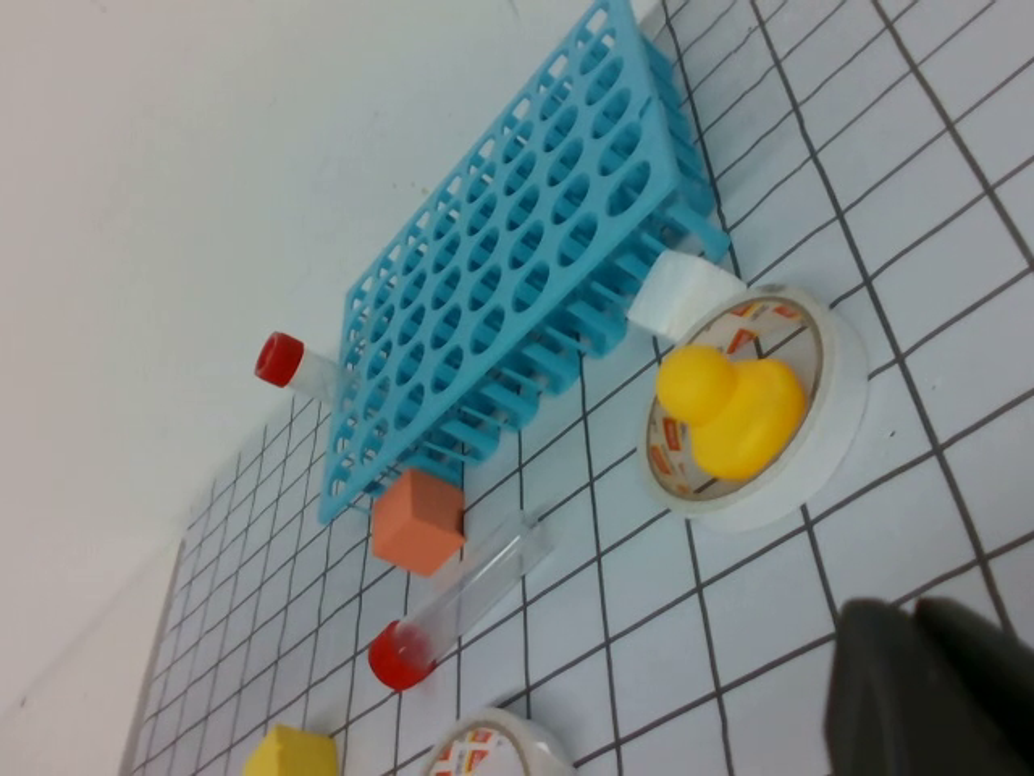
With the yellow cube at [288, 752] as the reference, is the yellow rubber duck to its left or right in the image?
right
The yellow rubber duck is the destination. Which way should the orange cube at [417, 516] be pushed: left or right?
right
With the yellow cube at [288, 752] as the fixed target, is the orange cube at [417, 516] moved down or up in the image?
down
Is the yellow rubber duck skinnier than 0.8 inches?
no
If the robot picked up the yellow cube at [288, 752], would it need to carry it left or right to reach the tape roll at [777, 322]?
right
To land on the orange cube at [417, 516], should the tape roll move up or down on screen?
down
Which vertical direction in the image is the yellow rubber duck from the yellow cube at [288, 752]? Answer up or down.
up
